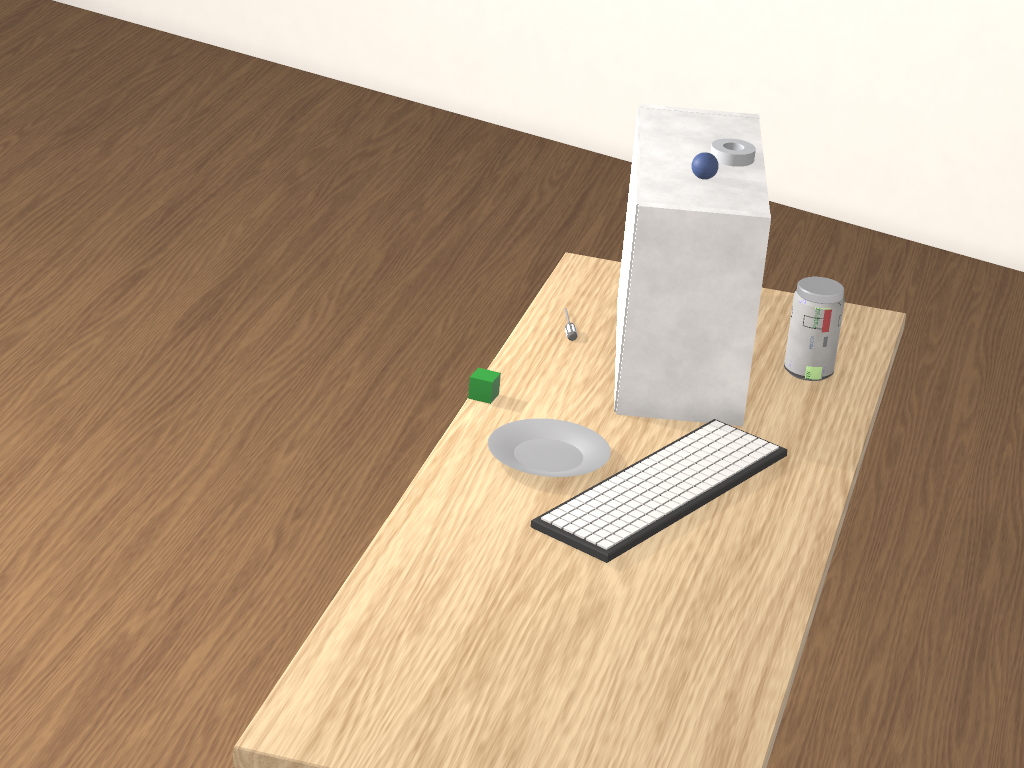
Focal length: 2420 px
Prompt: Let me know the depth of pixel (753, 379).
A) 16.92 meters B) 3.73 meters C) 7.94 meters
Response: B

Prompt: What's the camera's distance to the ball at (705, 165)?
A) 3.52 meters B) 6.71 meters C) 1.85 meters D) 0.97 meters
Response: A

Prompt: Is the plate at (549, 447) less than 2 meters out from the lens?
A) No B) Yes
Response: A

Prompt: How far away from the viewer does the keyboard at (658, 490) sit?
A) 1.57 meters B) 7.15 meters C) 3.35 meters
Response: C

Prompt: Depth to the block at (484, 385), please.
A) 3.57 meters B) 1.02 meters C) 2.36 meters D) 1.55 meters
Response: A

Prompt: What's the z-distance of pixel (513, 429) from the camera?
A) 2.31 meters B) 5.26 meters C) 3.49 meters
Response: C

